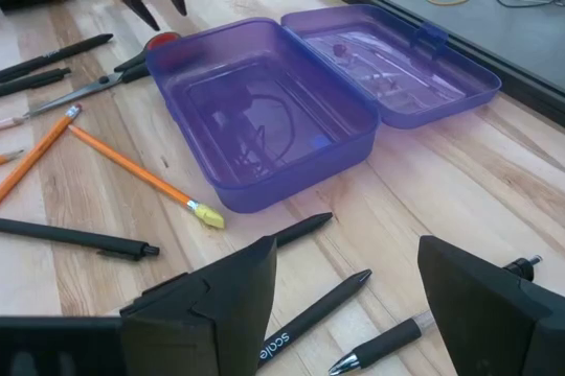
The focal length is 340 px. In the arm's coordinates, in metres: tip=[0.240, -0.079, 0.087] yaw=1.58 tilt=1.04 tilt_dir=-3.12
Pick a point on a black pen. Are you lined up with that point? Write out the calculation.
Black pen: at (325, 306)
Going straight down, the gripper lands at: (339, 342)
Offset right in the image ≈ -0.008 m
Offset up in the image ≈ 0.019 m
Image right, in the arm's axes = (cos(yaw), sin(yaw)) = (cos(1.58), sin(1.58)) = (-0.009, 1.000)
Image up, in the arm's axes = (-sin(yaw), cos(yaw)) = (-1.000, -0.009)
Move = offset right × image right + offset up × image up = -0.008 × (-0.009, 1.000) + 0.019 × (-1.000, -0.009) = (-0.019, -0.008) m
Target = tip + move = (0.240, -0.079) + (-0.019, -0.008) = (0.221, -0.087) m
Distance to move = √((-0.019)² + (-0.008)²) = 0.021 m
Lined up (within 0.02 m)? 0.021 ≥ 0.02, so no
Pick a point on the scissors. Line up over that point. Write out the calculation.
Scissors: at (130, 71)
Going straight down, the gripper lands at: (339, 342)
Offset right in the image ≈ -0.215 m
Offset up in the image ≈ 0.274 m
Image right, in the arm's axes = (cos(yaw), sin(yaw)) = (cos(1.58), sin(1.58)) = (-0.009, 1.000)
Image up, in the arm's axes = (-sin(yaw), cos(yaw)) = (-1.000, -0.009)
Move = offset right × image right + offset up × image up = -0.215 × (-0.009, 1.000) + 0.274 × (-1.000, -0.009) = (-0.272, -0.217) m
Target = tip + move = (0.240, -0.079) + (-0.272, -0.217) = (-0.032, -0.296) m
Distance to move = √((-0.272)² + (-0.217)²) = 0.348 m
Lined up already (within 0.02 m)? 0.348 ≥ 0.02, so no
